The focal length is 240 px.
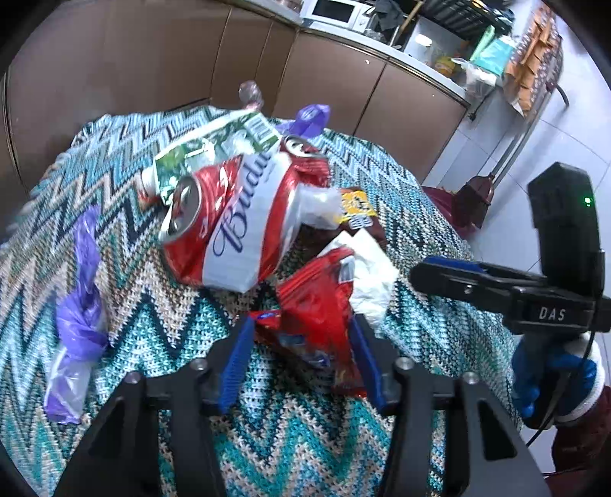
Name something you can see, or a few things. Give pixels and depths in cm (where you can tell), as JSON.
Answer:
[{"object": "big red can", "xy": [229, 226], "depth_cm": 13.1}, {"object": "purple bag", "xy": [82, 306]}, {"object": "red wrapper", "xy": [317, 325], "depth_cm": 9.9}]

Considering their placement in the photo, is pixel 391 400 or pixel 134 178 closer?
pixel 391 400

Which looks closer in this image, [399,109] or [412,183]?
[412,183]

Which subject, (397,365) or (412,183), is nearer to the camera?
(397,365)

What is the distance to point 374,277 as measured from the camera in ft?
0.527

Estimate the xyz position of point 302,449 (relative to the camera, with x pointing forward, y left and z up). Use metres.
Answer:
(0.102, 0.000, -0.111)

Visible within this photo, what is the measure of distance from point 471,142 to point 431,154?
10.88 inches

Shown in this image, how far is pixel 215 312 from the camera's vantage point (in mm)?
141

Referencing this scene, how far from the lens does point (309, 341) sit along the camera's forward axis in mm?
103

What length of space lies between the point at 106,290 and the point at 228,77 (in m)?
0.750

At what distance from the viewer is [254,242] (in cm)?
12.5

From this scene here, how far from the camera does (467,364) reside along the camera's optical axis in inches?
6.76

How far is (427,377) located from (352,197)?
6.07 inches

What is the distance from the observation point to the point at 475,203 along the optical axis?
0.625 meters

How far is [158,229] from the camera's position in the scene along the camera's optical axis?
16.4cm

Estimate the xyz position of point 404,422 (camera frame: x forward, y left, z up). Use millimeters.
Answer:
(49, -28, -46)

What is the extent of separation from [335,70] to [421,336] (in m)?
1.172

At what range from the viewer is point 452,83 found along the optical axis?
2.265ft
